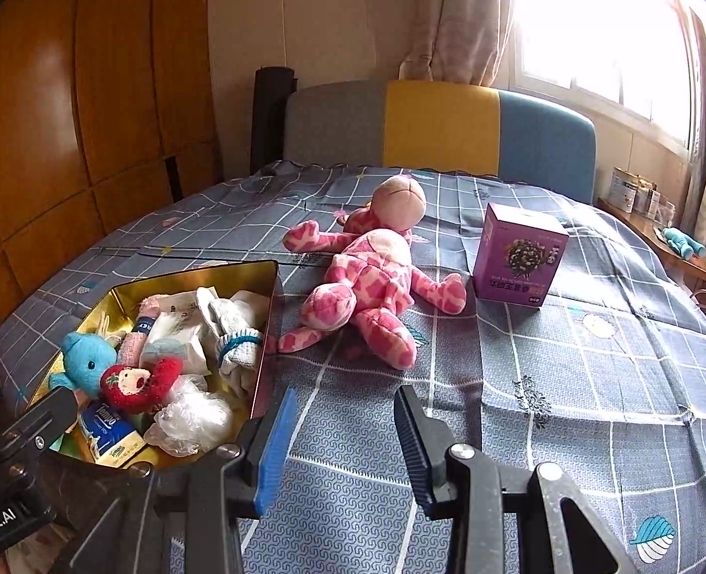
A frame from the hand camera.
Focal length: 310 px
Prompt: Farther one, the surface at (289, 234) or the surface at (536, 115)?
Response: the surface at (536, 115)

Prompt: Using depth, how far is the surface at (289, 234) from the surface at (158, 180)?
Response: 105.0 cm

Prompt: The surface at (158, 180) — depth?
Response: 100.6 cm

